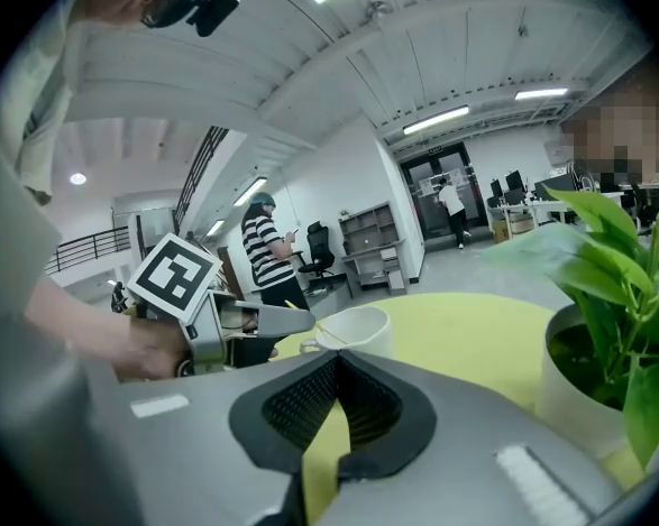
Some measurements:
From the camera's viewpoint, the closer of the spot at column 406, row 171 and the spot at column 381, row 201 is the spot at column 381, row 201.
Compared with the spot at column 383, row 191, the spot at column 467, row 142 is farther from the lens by 47 cm.
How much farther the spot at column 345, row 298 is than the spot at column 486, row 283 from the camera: 99 cm.
